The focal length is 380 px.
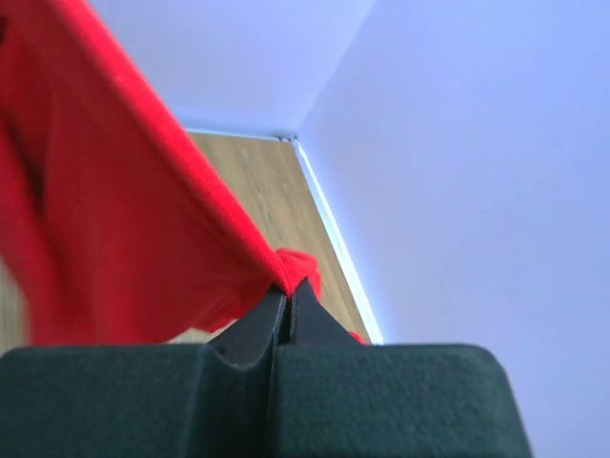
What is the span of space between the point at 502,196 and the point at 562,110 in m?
0.15

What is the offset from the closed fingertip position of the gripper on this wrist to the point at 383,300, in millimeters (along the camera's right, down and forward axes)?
(176, 134, 686)

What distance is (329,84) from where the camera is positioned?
0.97 m

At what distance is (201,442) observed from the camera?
0.124ft

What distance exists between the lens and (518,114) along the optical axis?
1.907ft

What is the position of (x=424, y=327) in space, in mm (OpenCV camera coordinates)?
(234, 193, 745)

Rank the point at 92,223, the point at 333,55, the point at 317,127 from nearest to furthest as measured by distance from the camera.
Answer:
the point at 92,223
the point at 333,55
the point at 317,127

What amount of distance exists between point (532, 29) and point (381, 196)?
1.297 ft

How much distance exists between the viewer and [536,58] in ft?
1.82

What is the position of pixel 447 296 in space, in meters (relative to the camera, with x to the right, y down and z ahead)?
(0.262, 0.122, 0.699)

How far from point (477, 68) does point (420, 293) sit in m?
0.42

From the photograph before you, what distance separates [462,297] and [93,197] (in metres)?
0.64

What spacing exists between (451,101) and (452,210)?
19.8 centimetres

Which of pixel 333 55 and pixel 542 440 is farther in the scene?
pixel 333 55

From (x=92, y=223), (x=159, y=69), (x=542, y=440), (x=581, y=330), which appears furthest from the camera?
(x=159, y=69)

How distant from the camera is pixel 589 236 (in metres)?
0.51

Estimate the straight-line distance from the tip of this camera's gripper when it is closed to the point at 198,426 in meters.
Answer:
0.11

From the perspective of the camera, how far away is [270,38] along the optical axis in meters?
0.81

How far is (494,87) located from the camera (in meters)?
0.61

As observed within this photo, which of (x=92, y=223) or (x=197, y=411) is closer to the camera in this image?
(x=197, y=411)

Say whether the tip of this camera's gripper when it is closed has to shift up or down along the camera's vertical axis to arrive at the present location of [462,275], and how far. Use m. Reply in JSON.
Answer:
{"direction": "down", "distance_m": 0.060}

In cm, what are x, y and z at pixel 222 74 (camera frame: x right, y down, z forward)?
(-19.3, -35.4, 84.6)

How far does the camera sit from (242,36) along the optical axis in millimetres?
782

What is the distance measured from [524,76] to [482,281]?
1.097 feet

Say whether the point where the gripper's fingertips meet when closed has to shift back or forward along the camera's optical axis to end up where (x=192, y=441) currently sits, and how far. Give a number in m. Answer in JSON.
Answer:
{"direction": "back", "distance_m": 0.114}

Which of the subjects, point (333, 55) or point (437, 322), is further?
point (333, 55)

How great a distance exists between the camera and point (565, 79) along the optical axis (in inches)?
20.71
